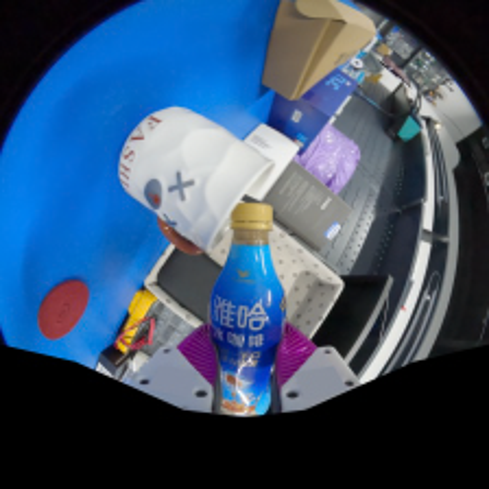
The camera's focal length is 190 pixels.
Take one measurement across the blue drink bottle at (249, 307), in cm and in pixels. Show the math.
Physical span ~ 4.4 cm
Edges: (210, 307), (284, 307)
Span in the image = 284 - 210 = 74 px
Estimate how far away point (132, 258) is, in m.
0.232
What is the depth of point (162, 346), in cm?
40.9
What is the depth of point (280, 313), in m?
0.107
